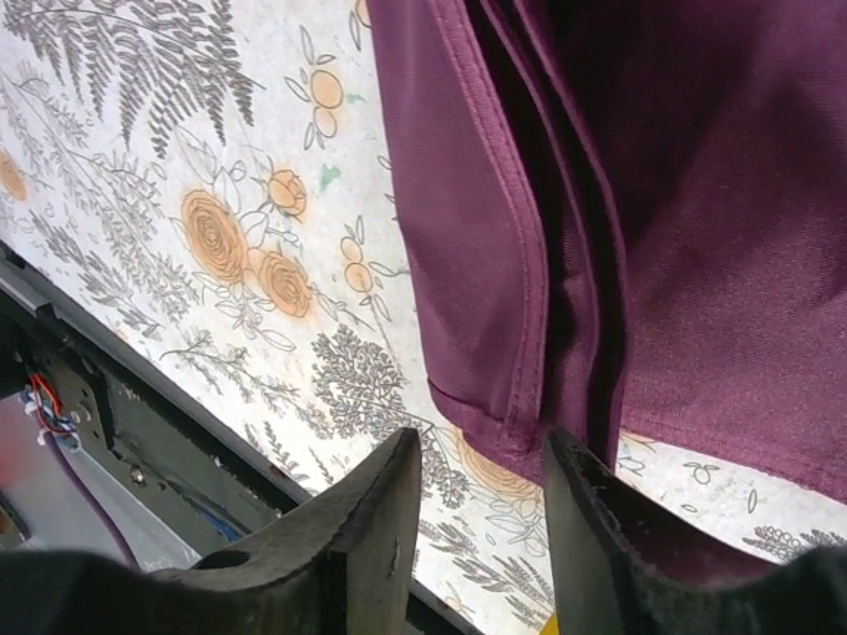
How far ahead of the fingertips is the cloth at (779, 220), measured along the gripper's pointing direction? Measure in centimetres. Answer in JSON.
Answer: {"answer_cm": 2.7}
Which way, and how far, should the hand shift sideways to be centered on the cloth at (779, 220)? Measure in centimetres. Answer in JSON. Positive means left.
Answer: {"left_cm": -6.3}
